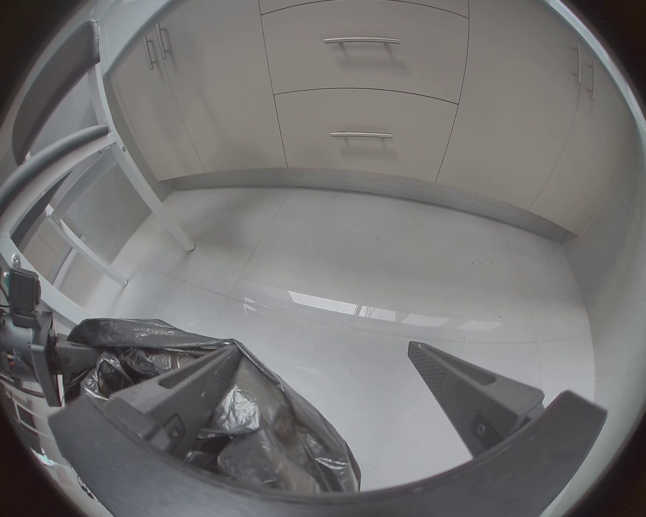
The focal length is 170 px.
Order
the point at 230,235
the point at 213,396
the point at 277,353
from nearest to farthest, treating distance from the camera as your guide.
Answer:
the point at 213,396
the point at 277,353
the point at 230,235

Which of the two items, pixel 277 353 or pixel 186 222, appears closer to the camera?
pixel 277 353

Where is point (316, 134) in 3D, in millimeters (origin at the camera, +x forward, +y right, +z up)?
(412, -17, 338)

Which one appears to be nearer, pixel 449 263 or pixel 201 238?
pixel 449 263

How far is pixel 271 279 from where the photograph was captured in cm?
40.8

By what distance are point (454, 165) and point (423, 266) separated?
29.1 cm

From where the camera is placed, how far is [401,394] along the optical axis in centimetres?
24.5

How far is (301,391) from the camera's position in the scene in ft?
0.866

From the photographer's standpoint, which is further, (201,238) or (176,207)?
(176,207)

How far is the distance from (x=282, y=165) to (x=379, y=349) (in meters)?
0.570

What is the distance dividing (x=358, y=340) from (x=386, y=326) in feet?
0.207

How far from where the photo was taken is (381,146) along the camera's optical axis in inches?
15.61

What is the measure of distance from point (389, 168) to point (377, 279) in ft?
1.021

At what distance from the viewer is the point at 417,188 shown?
508 millimetres

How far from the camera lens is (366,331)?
0.322m

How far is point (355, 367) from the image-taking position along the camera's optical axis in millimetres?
284

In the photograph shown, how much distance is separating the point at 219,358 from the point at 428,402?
35.3 centimetres

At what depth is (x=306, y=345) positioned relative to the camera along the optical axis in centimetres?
31.4

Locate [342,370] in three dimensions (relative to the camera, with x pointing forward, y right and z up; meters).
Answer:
(0.283, 0.035, -0.200)

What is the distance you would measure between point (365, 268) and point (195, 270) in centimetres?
47.0

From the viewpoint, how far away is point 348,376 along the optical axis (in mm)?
275

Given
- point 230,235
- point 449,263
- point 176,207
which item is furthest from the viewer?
point 176,207

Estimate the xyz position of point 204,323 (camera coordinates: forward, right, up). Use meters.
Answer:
(0.344, -0.275, -0.148)
